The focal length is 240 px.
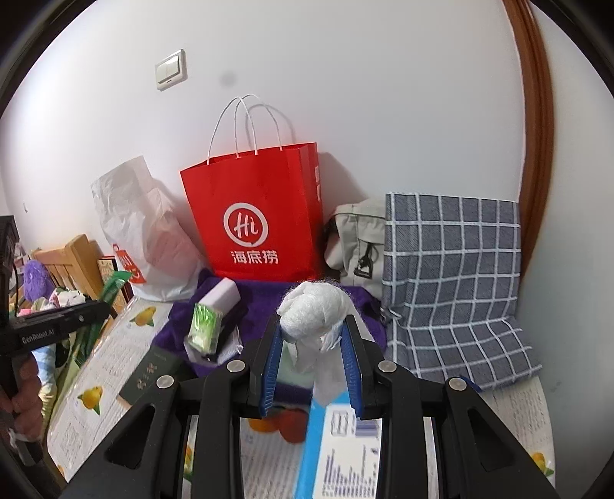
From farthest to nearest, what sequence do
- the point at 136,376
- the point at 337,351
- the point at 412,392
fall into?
the point at 136,376 > the point at 337,351 > the point at 412,392

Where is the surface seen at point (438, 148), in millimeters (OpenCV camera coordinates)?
(248, -221, 379)

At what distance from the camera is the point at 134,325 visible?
414 millimetres

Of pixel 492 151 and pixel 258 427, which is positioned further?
pixel 492 151

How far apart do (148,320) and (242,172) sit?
38.5 centimetres

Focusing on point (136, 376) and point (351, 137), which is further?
point (351, 137)

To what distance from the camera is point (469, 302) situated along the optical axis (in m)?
0.326

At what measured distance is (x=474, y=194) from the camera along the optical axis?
41.0cm

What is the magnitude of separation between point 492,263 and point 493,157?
0.244m

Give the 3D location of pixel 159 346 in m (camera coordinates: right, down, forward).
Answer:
(-0.263, 0.146, 0.328)

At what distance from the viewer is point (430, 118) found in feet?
1.145

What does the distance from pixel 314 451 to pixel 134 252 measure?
0.443m

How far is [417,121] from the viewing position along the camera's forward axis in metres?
0.359

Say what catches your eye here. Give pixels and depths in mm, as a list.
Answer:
- beige bag (356, 238): 397 mm
- lilac block (222, 293): 408 mm
- towel (261, 295): 451 mm
- blue box (338, 449): 179 mm
- red paper bag (255, 218): 385 mm
- green-wrapped pack (205, 326): 345 mm

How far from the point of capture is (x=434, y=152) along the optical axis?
385 millimetres

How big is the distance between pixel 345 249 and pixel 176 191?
43.8 cm

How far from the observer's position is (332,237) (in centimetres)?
45.1

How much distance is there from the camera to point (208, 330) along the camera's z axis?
0.341m
